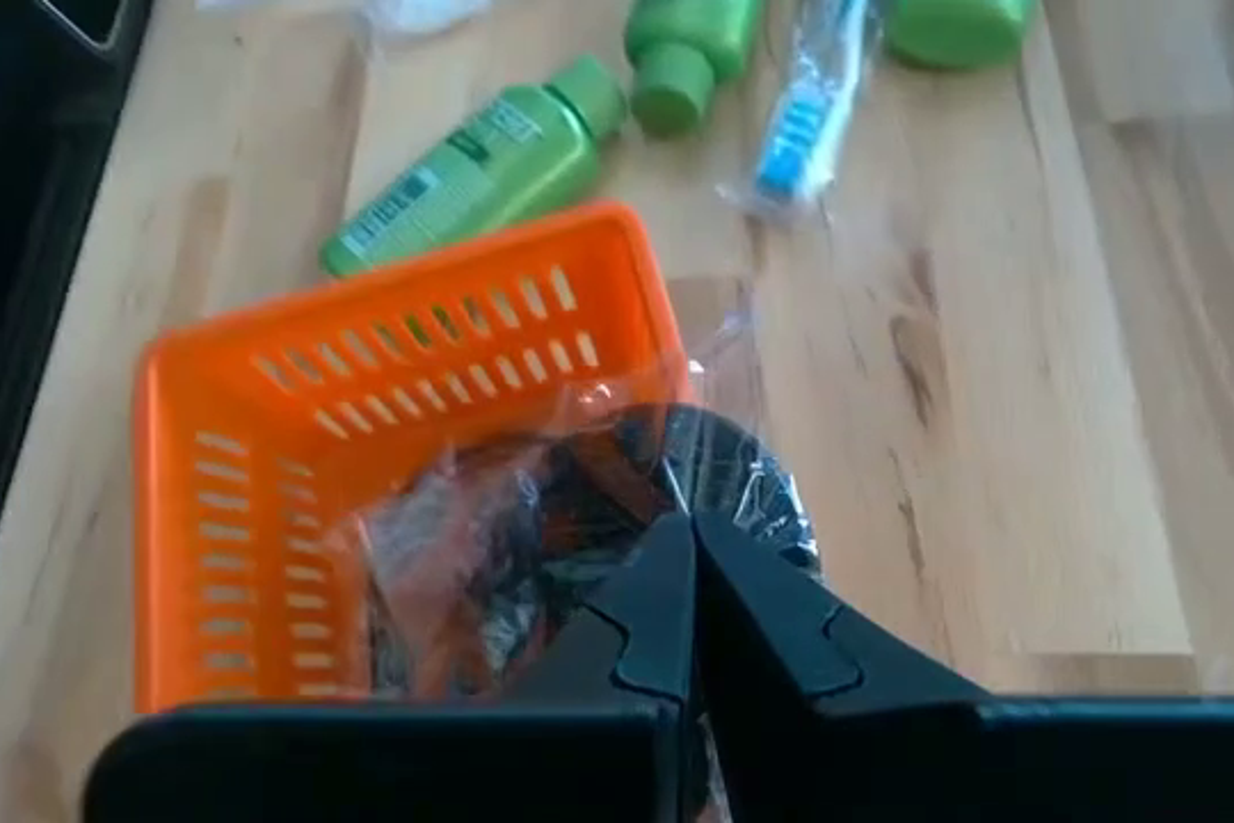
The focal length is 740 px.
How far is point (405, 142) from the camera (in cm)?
24.3
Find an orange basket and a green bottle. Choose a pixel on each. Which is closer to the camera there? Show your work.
Orange basket: at (307, 396), depth ≈ 16.9 cm
Green bottle: at (510, 168), depth ≈ 20.3 cm
Comparison: 16.9 < 20.3
Closer to the camera: orange basket
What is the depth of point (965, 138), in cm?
21.1
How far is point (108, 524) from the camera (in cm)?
21.3
